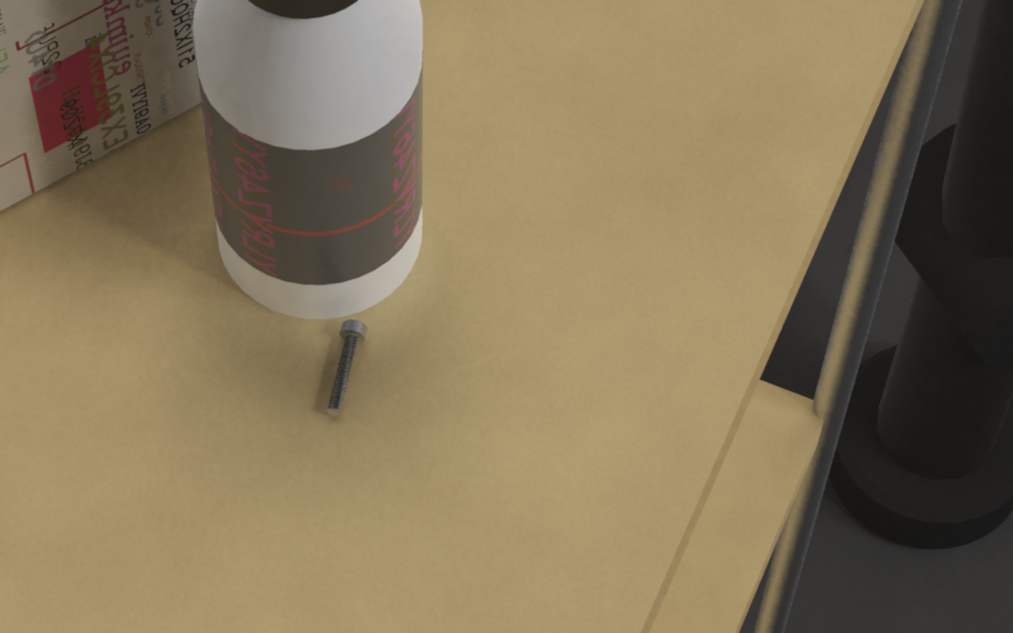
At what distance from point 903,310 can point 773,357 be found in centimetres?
6.6

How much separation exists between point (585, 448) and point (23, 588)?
0.401ft

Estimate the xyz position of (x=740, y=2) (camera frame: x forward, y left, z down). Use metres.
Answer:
(0.669, -0.055, -0.074)

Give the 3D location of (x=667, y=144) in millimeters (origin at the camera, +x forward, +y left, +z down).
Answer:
(649, -37, -39)

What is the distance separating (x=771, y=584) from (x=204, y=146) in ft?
1.528

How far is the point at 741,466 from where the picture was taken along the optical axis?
928 millimetres

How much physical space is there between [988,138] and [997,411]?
21.0cm

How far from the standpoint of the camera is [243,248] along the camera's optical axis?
608 millimetres

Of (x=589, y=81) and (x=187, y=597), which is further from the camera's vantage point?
(x=589, y=81)

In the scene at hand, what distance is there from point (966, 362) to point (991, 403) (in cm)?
4.1

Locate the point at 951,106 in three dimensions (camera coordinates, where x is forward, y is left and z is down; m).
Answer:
(1.366, -0.214, -0.101)

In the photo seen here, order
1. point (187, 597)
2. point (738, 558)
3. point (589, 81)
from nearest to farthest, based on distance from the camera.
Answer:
point (187, 597) → point (589, 81) → point (738, 558)

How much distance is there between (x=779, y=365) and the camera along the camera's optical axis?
1293 millimetres

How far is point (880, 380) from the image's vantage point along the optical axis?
125.1cm

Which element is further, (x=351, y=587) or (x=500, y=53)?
(x=500, y=53)

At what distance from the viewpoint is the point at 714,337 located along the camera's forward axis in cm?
62.4

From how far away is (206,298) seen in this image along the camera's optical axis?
2.052ft

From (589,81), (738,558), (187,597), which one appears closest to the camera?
(187,597)

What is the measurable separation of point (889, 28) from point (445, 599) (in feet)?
0.589

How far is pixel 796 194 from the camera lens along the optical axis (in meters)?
0.643

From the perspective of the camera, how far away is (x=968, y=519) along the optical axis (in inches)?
48.14

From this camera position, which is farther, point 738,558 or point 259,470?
point 738,558

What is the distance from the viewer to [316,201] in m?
0.581
